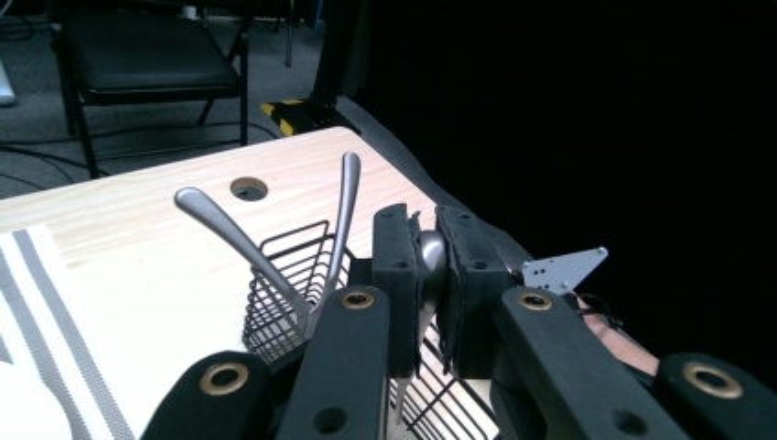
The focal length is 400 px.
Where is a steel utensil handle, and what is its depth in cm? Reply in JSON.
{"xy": [195, 204], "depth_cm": 26.0}
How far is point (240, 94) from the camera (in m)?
1.173
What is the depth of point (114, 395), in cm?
32.2
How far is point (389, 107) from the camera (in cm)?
166.2
